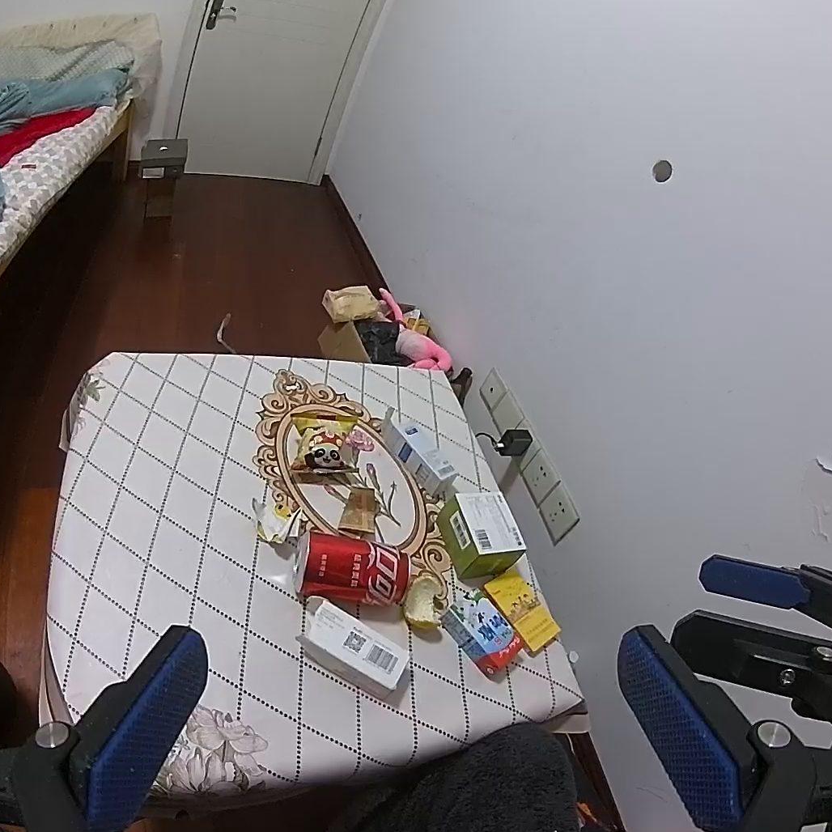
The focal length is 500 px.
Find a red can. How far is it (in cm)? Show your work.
Location: (355, 570)
Edges: (296, 564), (409, 575)
Apparent size = sqrt((409 - 296)**2 + (575 - 564)**2) = 114 px
Actual size ~ 11.3 cm
Depth = focal length * actual size / apparent size = 500 * 11.3 / 114 = 49.6 cm
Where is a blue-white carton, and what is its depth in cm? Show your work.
Location: (485, 634)
Edges: (463, 650), (502, 617)
Apparent size = sqrt((502 - 463)**2 + (650 - 617)**2) = 51 px
Actual size ~ 5.6 cm
Depth = focal length * actual size / apparent size = 500 * 5.6 / 51 = 54.9 cm
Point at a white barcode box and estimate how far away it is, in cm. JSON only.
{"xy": [355, 647], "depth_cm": 45.1}
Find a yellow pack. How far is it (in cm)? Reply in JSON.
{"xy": [521, 612], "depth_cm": 56.6}
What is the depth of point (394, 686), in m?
0.437
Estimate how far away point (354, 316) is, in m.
1.278
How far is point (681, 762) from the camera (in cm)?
7.8
